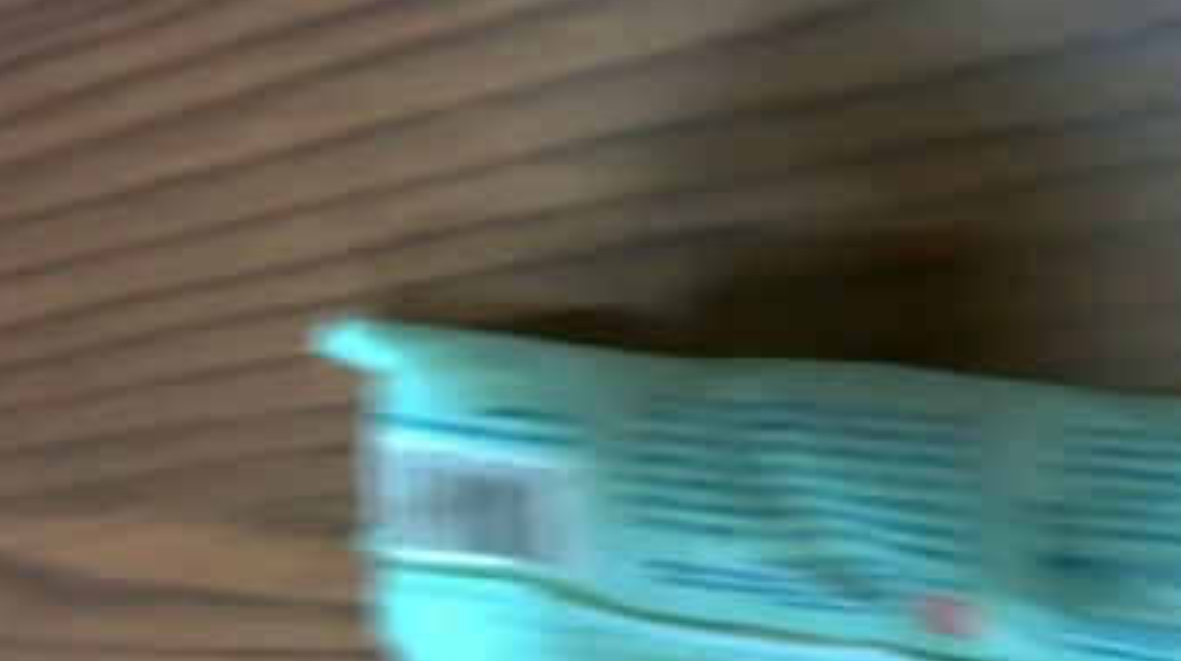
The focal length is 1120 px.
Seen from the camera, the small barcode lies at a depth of 0.140 m.
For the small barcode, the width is 0.013 m.
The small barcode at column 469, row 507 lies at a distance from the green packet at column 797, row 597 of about 0.042 m.
